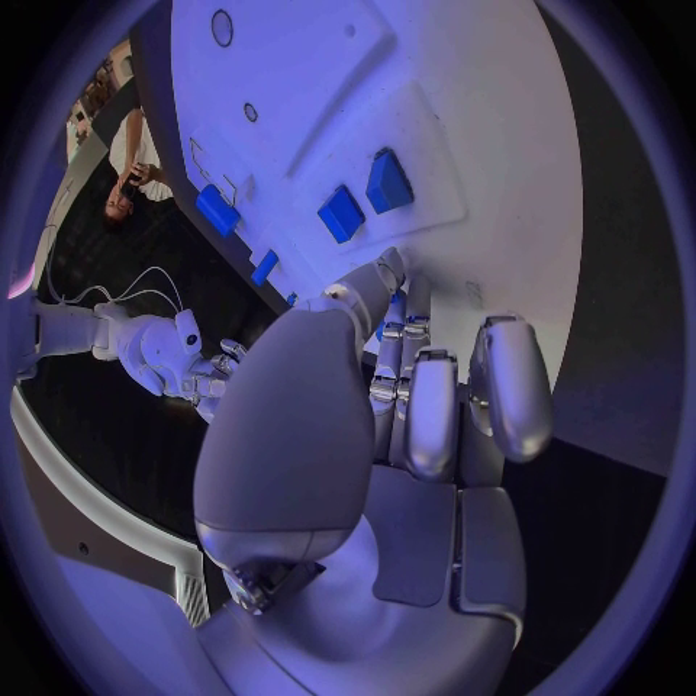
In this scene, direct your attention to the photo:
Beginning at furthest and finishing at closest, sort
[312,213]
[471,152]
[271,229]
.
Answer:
[271,229]
[312,213]
[471,152]

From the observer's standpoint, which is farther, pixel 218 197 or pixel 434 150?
pixel 218 197

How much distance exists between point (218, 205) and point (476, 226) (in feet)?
0.937

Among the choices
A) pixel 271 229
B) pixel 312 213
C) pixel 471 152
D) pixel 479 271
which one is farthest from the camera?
pixel 271 229

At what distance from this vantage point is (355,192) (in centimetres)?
9.8

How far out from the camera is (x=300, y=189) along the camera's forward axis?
4.93 inches

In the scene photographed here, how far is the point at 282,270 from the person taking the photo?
25.1cm

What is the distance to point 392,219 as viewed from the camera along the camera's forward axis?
0.098 meters

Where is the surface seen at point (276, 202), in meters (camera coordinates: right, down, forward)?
(-0.071, -0.111, 0.160)

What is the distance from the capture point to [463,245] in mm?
90

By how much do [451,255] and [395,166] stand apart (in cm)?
5.2

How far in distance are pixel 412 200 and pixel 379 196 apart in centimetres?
2.0

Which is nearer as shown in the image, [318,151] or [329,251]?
[318,151]

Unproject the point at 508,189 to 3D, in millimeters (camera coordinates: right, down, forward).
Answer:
(65, -53, 55)

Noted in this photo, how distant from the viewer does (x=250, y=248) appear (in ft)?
1.001

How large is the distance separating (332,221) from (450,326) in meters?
0.109

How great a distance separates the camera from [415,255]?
0.385ft

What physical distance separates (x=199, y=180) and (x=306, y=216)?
22.7cm

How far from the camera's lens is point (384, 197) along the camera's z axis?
2.82 inches

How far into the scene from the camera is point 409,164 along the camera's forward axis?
0.229ft

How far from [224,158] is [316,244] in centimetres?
11.3

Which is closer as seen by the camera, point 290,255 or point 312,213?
point 312,213

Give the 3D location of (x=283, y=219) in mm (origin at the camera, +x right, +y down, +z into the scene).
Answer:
(-67, -104, 175)
